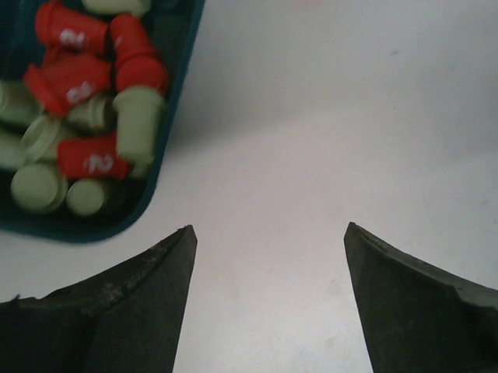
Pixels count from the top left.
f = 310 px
[request] Range to the cup seen at <138, 105>? Spell it out.
[reply] Nineteen centimetres
[request] Before I go further, how long is the cup seen at <138, 105>? Spell it out.
[reply] Five centimetres
